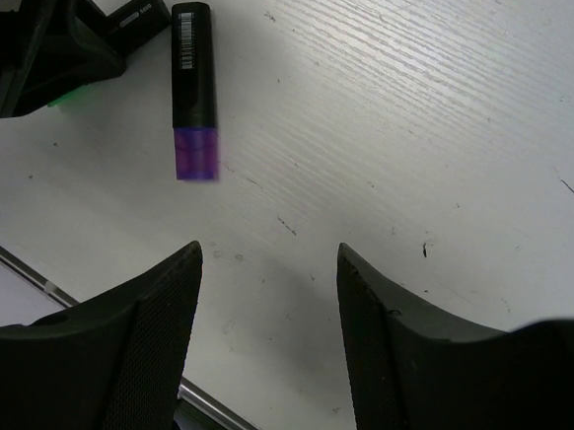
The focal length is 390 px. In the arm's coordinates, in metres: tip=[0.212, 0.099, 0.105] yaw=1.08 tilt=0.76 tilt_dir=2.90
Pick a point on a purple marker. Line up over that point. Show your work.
Purple marker: at (192, 48)
Going straight down, the gripper lands at: (309, 212)
Gap right in the image ~ -0.069 m
Gap up in the image ~ 0.097 m
Image right, in the arm's axes = (cos(yaw), sin(yaw)) = (cos(1.08), sin(1.08)) = (0.471, 0.882)
Image up, in the arm's axes = (-sin(yaw), cos(yaw)) = (-0.882, 0.471)
Move = gap right * image right + gap up * image up = -0.069 * (0.471, 0.882) + 0.097 * (-0.882, 0.471) = (-0.118, -0.015) m
New position = tip + move = (0.212, 0.099) + (-0.118, -0.015) = (0.094, 0.084) m
Distance to move = sqrt((-0.118)**2 + (-0.015)**2) = 0.119 m
Lined up already (within 0.02 m)? 0.119 >= 0.02, so no
